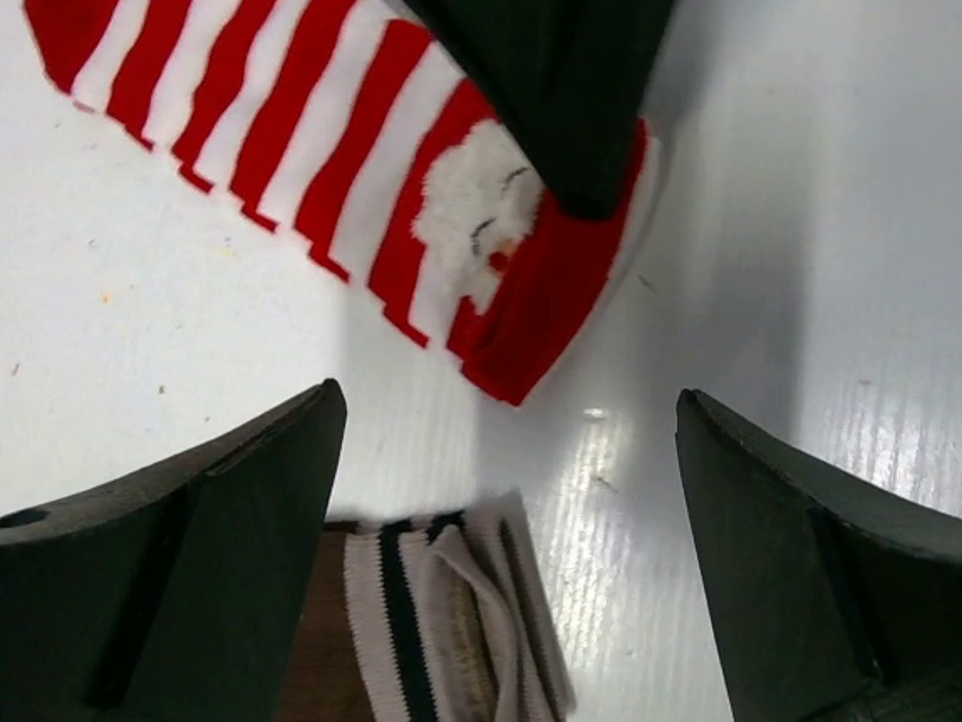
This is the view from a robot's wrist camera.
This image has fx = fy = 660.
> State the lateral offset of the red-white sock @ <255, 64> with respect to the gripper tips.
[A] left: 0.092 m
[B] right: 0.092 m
A
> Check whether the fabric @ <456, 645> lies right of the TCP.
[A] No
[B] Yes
A
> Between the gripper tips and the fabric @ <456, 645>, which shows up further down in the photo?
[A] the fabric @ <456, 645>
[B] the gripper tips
A
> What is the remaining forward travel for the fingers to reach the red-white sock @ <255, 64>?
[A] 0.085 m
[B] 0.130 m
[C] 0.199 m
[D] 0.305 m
B
